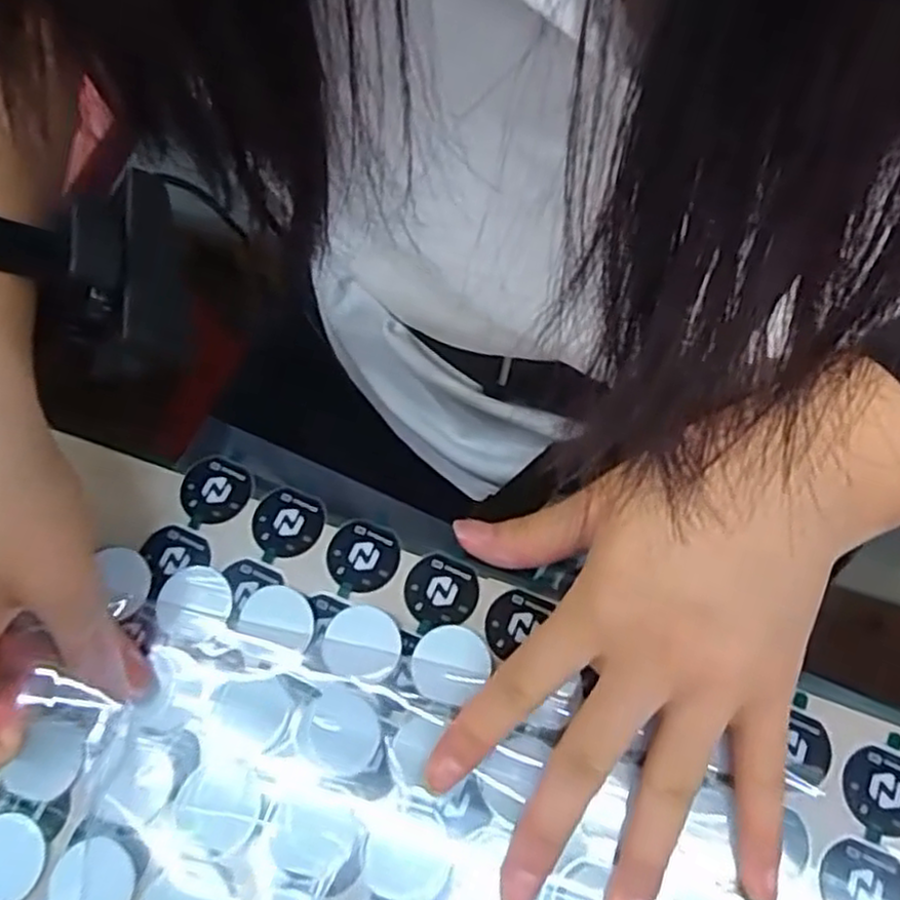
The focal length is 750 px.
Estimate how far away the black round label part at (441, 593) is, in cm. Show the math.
Opposite edges: (435, 554), (434, 628)
Real span ≈ 2.4 cm
Apparent span = √((435 - 434)² + (628 - 554)²) = 74 px
Distance = focal length × real span / apparent span = 750 × 2.4 / 74 = 24.3 cm
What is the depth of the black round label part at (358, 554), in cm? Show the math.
Opposite edges: (325, 558), (400, 558)
Real span ≈ 2.5 cm
Apparent span = 400 - 325 = 75 px
Distance = focal length × real span / apparent span = 750 × 2.5 / 75 = 25.0 cm
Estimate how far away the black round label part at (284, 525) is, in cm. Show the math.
Opposite edges: (251, 524), (325, 524)
Real span ≈ 2.5 cm
Apparent span = 325 - 251 = 74 px
Distance = focal length × real span / apparent span = 750 × 2.5 / 74 = 25.3 cm
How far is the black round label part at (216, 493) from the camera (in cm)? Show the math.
Opposite edges: (179, 492), (251, 492)
Real span ≈ 2.5 cm
Apparent span = 251 - 179 = 72 px
Distance = focal length × real span / apparent span = 750 × 2.5 / 72 = 26.0 cm
